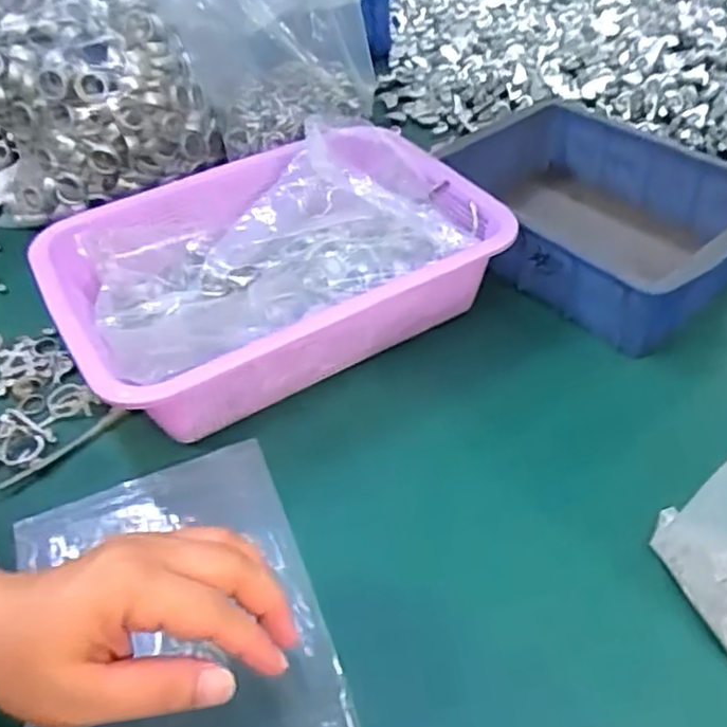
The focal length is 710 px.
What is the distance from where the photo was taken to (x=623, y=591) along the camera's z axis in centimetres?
37.8

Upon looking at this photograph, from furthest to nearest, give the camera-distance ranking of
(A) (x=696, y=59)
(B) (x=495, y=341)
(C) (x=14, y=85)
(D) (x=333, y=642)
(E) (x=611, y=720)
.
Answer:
(A) (x=696, y=59) → (C) (x=14, y=85) → (B) (x=495, y=341) → (D) (x=333, y=642) → (E) (x=611, y=720)

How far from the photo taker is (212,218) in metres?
0.58

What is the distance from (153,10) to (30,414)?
357 millimetres

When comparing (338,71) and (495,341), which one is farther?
(338,71)

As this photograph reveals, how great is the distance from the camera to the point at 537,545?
1.340ft

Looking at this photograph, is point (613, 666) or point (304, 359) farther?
point (304, 359)

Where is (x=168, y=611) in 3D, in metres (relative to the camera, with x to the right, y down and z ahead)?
(-0.076, 0.097, 0.287)

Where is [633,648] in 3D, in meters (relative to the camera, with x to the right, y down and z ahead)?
(0.138, 0.145, 0.355)

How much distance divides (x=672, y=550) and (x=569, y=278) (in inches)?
8.27

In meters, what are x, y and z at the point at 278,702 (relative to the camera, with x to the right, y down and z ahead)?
(-0.041, 0.169, 0.360)

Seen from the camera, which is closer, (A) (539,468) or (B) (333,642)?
(B) (333,642)

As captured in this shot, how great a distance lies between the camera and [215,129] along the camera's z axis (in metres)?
0.69

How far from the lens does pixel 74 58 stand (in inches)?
23.49

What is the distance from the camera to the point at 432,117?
2.544 ft

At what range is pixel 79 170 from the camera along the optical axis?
0.64 meters

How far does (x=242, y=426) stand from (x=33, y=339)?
20.1 centimetres

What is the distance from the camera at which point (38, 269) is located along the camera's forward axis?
0.50 m

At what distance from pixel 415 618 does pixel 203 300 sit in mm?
279

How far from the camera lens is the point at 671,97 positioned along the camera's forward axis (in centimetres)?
65.3

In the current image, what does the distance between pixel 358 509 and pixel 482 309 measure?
0.20m

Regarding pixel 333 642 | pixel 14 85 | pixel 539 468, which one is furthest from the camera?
pixel 14 85

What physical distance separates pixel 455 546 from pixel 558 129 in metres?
0.42
